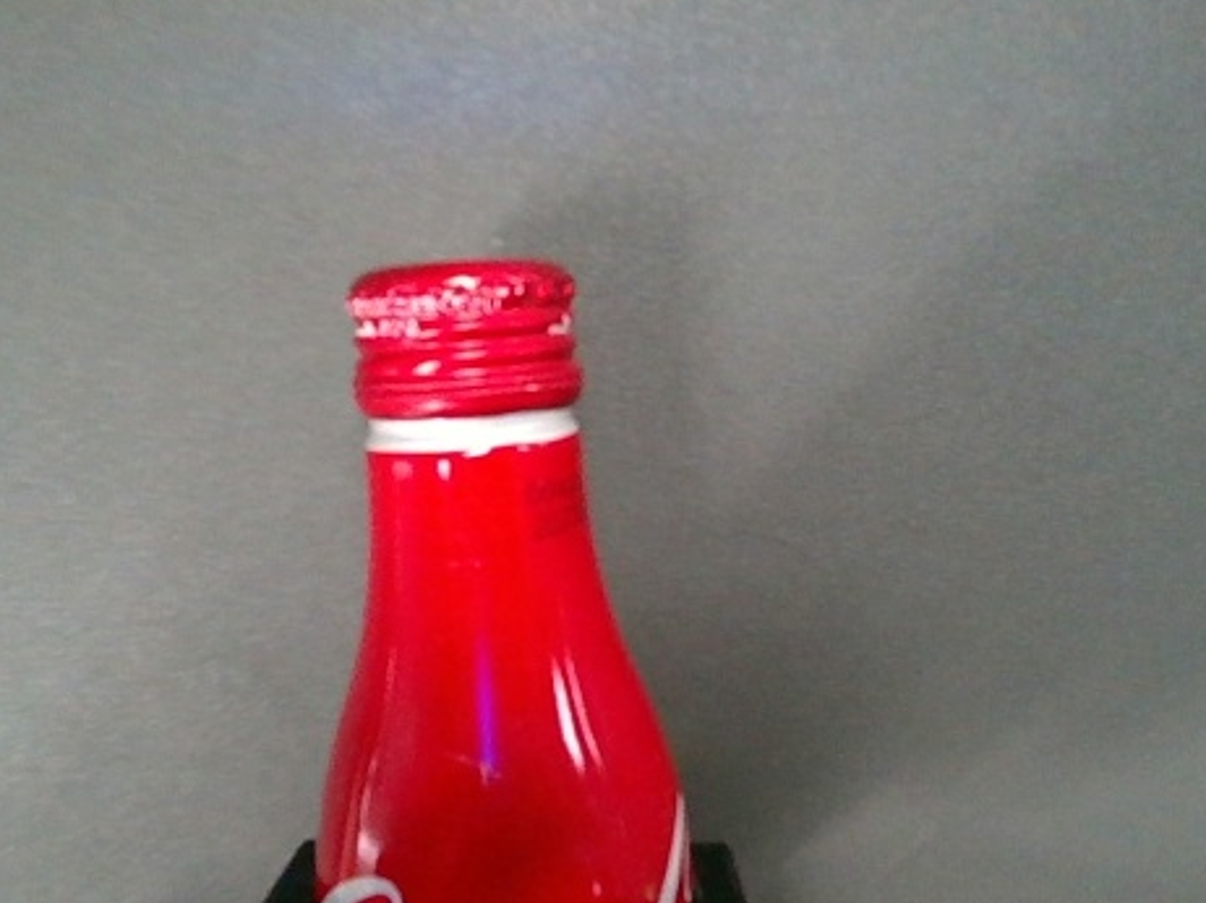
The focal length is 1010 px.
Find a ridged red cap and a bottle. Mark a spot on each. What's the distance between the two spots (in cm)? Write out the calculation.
Ridged red cap: at (458, 337), depth ≈ 10.9 cm
Bottle: at (505, 886), depth ≈ 11.2 cm
Offset in the image plane ≈ 6.1 cm
Depth offset = 11.2 - 10.9 = 0.3 cm
Distance = √(offset in the image plane² + depth offset²) = √(6.1² + 0.3²) = 6.1 cm
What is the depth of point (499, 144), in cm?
14.8
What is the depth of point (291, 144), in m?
0.147
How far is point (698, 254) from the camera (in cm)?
15.1
